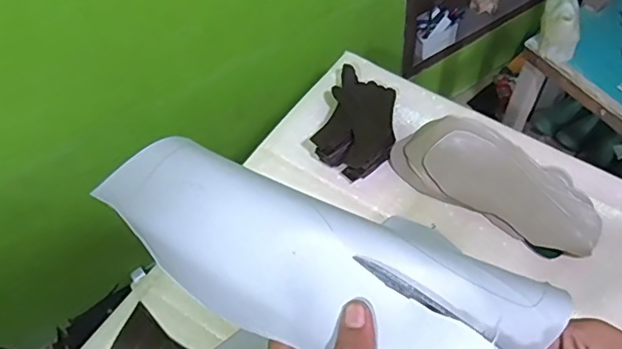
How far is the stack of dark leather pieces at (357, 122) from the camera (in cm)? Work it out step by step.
Opposite edges: (392, 88), (348, 180)
Actual size ≈ 16.3 cm
Size in the image = √((392 − 348)² + (180 − 88)²) = 102 px
Focal length ≈ 550 px
Distance = focal length × actual size / size in the image = 550 × 16.3 / 102 = 87.9 cm
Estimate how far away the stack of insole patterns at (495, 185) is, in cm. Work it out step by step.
Opposite edges: (395, 142), (598, 241)
Actual size ≈ 34.5 cm
Size in the image = √((598 − 395)² + (241 − 142)²) = 226 px
Distance = focal length × actual size / size in the image = 550 × 34.5 / 226 = 84.0 cm
